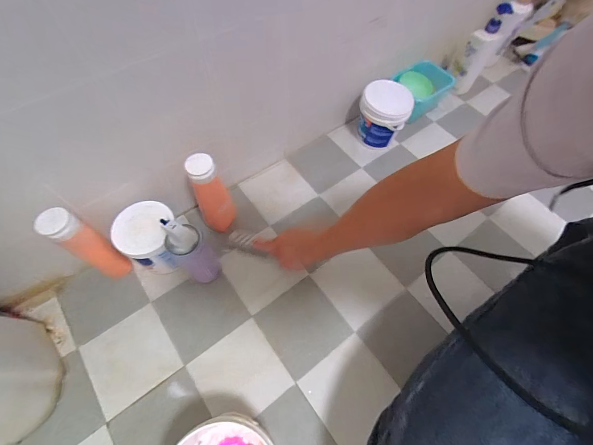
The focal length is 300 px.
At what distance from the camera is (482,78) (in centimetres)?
96.9

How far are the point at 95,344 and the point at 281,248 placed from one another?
417 mm

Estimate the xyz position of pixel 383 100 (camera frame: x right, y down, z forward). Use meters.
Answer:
(0.219, -0.308, 0.744)

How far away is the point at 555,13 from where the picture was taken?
1.033m

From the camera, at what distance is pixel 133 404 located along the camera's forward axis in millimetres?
535

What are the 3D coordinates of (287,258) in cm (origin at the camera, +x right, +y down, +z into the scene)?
(-1.7, 6.9, 56.7)

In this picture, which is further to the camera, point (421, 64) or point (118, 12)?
point (421, 64)

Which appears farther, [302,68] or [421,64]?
[421,64]

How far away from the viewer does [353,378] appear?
56.4cm

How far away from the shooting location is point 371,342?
23.37 inches

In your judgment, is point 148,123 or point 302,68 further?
point 302,68

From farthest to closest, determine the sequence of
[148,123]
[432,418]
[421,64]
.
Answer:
[421,64] → [148,123] → [432,418]

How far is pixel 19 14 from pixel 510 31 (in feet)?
3.966

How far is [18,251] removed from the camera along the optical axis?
1.733ft

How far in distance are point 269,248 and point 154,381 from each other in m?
0.330

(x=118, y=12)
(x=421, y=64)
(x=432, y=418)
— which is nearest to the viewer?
(x=432, y=418)

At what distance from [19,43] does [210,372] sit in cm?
56.2

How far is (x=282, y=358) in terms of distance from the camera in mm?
575

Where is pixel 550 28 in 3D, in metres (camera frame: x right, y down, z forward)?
(0.914, -0.699, 1.065)

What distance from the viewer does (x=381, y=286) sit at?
65.1 centimetres

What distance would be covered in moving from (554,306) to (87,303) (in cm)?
77.6

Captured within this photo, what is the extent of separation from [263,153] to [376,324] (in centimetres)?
48.8

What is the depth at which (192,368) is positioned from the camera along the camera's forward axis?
1.845 ft
